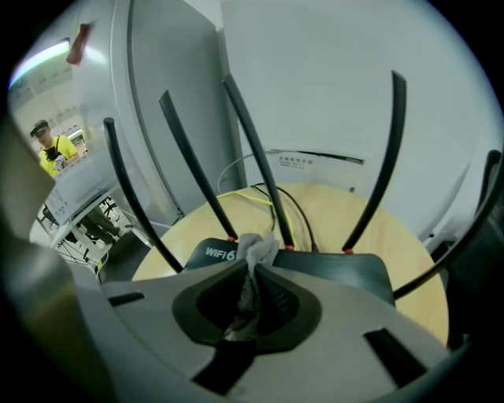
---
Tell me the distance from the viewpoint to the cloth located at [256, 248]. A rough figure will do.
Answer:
0.11 m
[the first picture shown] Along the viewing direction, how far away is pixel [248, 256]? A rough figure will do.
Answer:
0.11 m
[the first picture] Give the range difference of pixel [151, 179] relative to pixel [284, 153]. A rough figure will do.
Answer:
-0.13 m
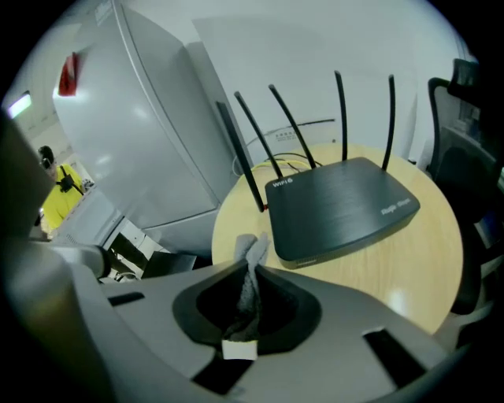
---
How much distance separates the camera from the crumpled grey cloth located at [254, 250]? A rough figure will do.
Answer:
0.11 m
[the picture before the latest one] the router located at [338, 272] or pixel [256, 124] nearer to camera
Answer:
the router located at [338, 272]
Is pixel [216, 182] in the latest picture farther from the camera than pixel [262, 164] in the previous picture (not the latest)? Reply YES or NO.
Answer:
YES
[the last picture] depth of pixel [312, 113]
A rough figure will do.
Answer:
0.38 m
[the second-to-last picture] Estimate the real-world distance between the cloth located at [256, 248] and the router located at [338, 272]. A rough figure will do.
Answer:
0.10 m
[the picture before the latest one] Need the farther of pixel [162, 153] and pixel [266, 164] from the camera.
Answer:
pixel [162, 153]
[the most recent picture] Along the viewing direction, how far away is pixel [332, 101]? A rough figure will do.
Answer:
0.33 m
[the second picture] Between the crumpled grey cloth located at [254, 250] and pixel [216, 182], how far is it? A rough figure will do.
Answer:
0.38 m
